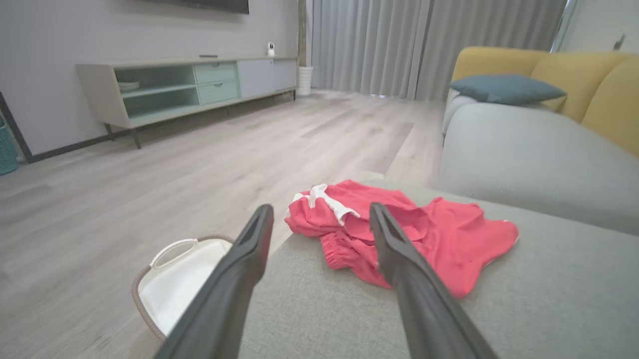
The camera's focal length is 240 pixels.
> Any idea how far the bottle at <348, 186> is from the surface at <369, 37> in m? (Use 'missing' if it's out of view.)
missing
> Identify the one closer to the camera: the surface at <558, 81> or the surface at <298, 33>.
the surface at <558, 81>
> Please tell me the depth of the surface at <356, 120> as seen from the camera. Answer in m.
around 2.30 meters
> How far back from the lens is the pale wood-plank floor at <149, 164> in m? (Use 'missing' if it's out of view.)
around 1.35 meters
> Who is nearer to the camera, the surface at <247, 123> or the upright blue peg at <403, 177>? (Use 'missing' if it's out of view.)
missing
